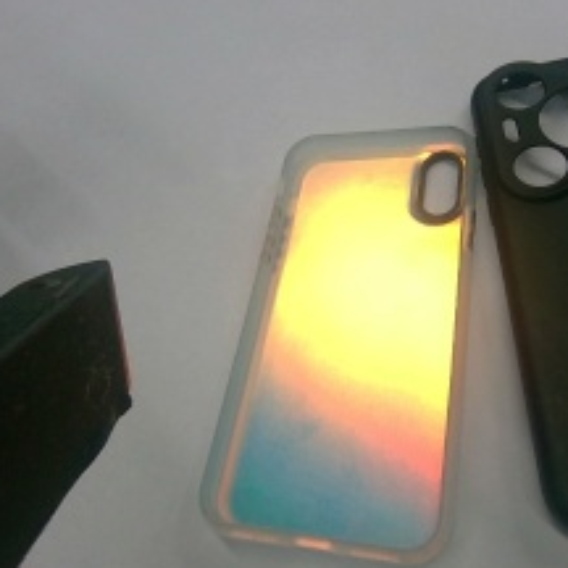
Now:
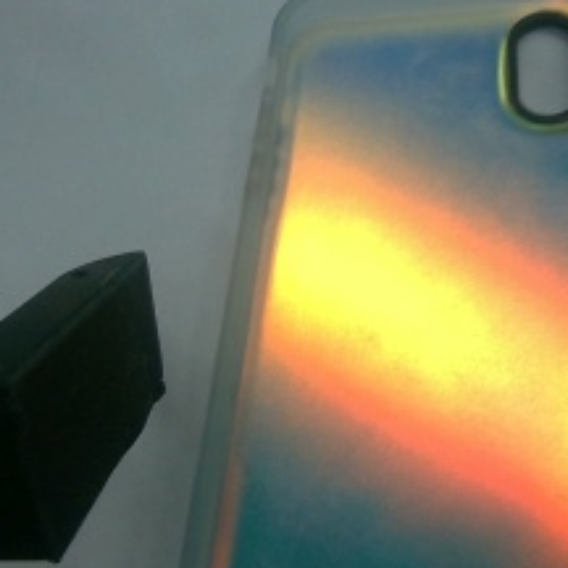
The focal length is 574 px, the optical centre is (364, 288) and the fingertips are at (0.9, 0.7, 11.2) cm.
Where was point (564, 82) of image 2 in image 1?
[449, 195]
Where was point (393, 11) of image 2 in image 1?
[357, 148]
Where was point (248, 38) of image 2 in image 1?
[272, 162]
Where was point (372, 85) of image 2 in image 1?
[340, 193]
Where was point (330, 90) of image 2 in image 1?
[316, 195]
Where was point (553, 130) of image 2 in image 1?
[438, 225]
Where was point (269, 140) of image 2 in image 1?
[277, 227]
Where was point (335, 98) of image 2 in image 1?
[319, 200]
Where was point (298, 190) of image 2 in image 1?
[294, 254]
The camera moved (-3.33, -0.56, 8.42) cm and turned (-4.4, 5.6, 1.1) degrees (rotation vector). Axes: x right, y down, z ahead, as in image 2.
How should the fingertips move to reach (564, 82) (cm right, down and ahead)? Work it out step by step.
Same point in image 1: (449, 195)
Lens distortion: small
With the camera's turn undone = (449, 195) rotated by (4.4, -5.6, -1.1) degrees = (391, 149)
Disparity in x = 391 - 564 = -173 px
Pixels from centre = 391 - 364 = 27 px
Depth = (focal length · move right - pixels from centre · move ahead) / disparity = (574 · (-3.33) - 27 · 8.42) / (-173) = (-1911.42 - 227.34) / (-173) = -2138.76 / (-173) = 12.4 cm
Right of the camera = (x - centre x) · depth / focal length = (564 - 364) · 12.4 / 574 = 4.3 cm
Down from the camera = (y - centre y) · depth / focal length = (82 - 288) · 12.4 / 574 = -4.5 cm
From the fingertips = (right, down, depth) - fingertips = (4.3, -4.5, 12.4) - (0.9, 0.7, 11.2) = (3.4, -5.2, 1.2) cm
Would closing now pinch that exact spot? no
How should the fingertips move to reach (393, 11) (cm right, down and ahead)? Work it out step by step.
Same point in image 1: (357, 148)
Lens distortion: small
With the camera's turn undone = (357, 148) rotated by (4.4, -5.6, -1.1) degrees = (297, 100)
Disparity in x = 297 - 393 = -96 px
Pixels from centre = 297 - 364 = -67 px
Depth = (focal length · move right - pixels from centre · move ahead) / disparity = (574 · (-3.33) - (-67) · 8.42) / (-96) = (-1911.42 - (-564.14)) / (-96) = -1347.28 / (-96) = 14.0 cm
Right of the camera = (x - centre x) · depth / focal length = (393 - 364) · 14.0 / 574 = 0.7 cm
Down from the camera = (y - centre y) · depth / focal length = (11 - 288) · 14.0 / 574 = -6.8 cm
From the fingertips = (right, down, depth) - fingertips = (0.7, -6.8, 14.0) - (0.9, 0.7, 11.2) = (-0.2, -7.5, 2.8) cm
Would closing now pinch that exact spot? no
